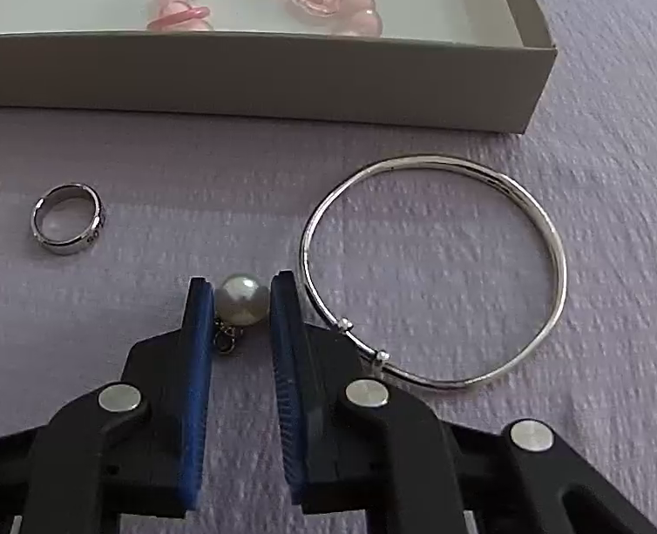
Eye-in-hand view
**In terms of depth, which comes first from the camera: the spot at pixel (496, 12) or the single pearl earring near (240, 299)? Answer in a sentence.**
Of the two, the spot at pixel (496, 12) and the single pearl earring near (240, 299), the one nearest the camera is the single pearl earring near (240, 299).

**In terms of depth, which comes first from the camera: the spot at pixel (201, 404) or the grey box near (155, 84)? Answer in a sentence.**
Of the two, the spot at pixel (201, 404) and the grey box near (155, 84), the one nearest the camera is the spot at pixel (201, 404).

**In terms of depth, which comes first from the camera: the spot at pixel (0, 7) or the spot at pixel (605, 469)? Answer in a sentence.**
Of the two, the spot at pixel (0, 7) and the spot at pixel (605, 469), the one nearest the camera is the spot at pixel (605, 469).

